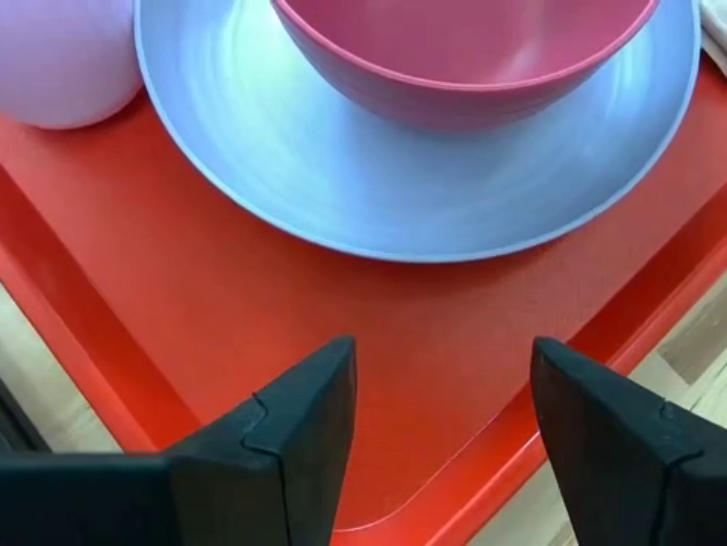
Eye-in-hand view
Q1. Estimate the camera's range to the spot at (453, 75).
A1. 9.0 inches

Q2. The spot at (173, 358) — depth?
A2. 8.6 inches

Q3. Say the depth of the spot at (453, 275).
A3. 8.7 inches

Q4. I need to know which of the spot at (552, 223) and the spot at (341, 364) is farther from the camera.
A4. The spot at (552, 223)

